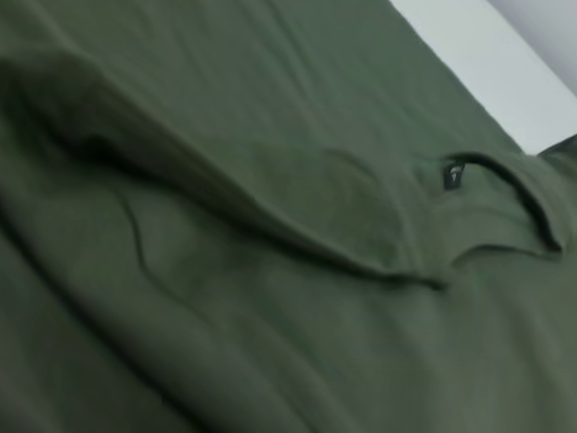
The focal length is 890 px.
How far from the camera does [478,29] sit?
85.0 centimetres

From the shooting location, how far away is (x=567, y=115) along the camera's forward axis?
0.842 meters

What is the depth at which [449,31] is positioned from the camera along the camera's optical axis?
2.499 feet

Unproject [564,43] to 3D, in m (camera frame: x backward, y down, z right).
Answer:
(-0.986, -0.190, 0.301)

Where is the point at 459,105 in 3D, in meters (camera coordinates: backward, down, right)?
(-0.624, -0.077, 0.119)

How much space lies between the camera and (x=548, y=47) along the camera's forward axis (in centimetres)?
99.4

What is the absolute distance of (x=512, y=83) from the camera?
0.781 meters

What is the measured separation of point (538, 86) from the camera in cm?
84.6

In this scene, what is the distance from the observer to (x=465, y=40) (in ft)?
2.567

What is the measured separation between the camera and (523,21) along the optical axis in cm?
100.8

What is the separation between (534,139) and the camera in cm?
69.6
